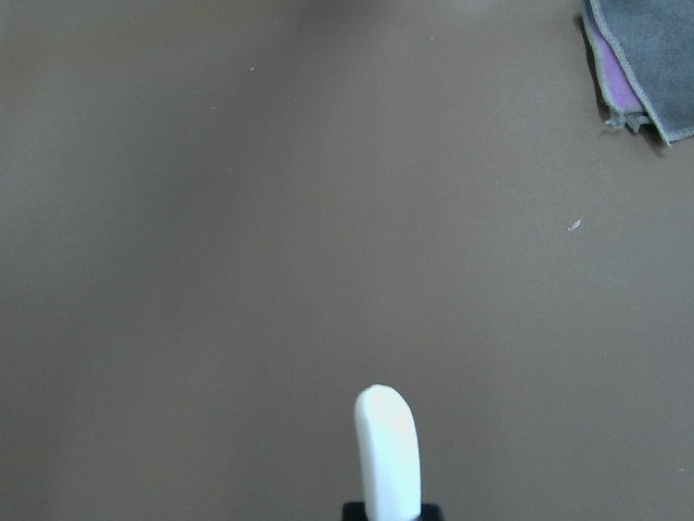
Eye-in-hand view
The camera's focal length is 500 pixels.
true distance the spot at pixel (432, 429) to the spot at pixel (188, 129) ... 0.276 meters
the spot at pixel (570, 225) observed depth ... 0.317 meters
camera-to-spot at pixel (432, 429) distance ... 0.283 meters
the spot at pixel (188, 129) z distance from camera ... 0.381 meters
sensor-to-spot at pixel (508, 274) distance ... 0.310 meters
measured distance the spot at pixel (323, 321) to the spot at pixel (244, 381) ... 0.060 meters
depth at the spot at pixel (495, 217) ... 0.325 meters
